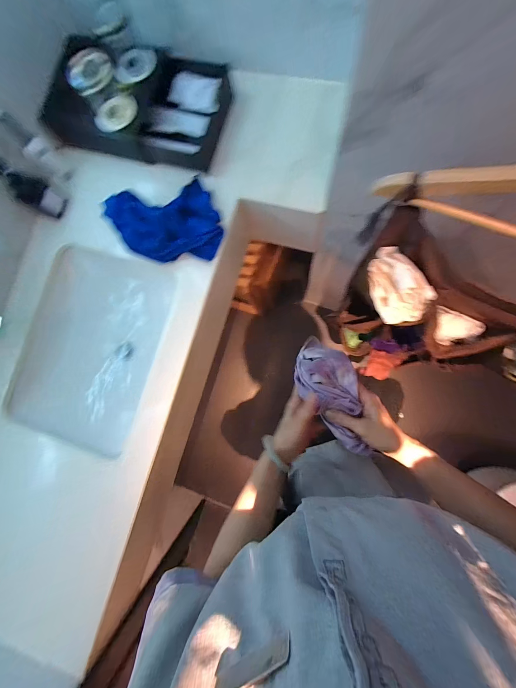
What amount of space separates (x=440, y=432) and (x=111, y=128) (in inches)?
69.78

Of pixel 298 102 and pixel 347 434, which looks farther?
pixel 298 102

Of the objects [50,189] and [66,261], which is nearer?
[50,189]

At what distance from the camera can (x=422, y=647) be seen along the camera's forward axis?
6.35 inches

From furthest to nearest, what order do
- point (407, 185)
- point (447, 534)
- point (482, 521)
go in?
point (482, 521) > point (407, 185) > point (447, 534)

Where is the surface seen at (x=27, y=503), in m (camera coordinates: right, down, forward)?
(-0.779, 0.540, 0.863)

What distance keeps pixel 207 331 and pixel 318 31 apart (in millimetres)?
663

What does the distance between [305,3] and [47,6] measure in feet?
1.76

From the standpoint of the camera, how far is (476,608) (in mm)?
170

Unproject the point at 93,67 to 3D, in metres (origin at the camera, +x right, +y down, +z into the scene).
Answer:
(-0.326, -0.549, 0.507)

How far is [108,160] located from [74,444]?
964 mm

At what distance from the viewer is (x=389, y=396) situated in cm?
124.4

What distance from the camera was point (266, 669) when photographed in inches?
6.90

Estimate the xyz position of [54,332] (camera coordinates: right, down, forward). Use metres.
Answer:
(-0.594, -0.032, 0.746)

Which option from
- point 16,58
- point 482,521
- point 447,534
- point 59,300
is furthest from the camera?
point 59,300

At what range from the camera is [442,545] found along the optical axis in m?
0.22

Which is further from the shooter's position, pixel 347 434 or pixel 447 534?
pixel 347 434

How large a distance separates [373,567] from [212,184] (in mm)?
734

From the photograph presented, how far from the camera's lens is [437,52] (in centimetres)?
26.3

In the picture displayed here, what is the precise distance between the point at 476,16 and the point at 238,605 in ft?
1.93

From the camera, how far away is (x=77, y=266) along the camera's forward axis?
746mm

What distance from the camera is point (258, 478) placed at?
0.40 metres

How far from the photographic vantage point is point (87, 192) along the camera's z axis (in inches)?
27.37
